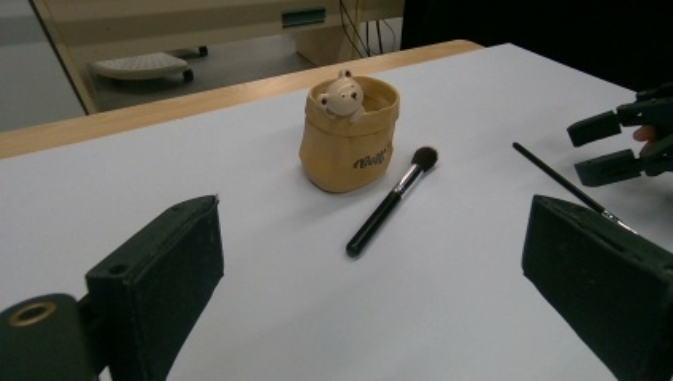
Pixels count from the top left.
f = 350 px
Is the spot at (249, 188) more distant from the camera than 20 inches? no
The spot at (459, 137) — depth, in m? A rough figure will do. The z-distance from the camera to the spot at (459, 137) is 0.39 metres.
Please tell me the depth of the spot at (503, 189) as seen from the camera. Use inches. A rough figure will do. The camera sees the spot at (503, 189) at a depth of 13 inches.
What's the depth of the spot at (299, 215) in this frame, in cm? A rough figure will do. The spot at (299, 215) has a depth from the camera of 28 centimetres.
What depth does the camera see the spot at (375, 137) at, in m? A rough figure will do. The camera sees the spot at (375, 137) at a depth of 0.28 metres.
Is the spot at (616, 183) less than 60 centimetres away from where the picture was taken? yes
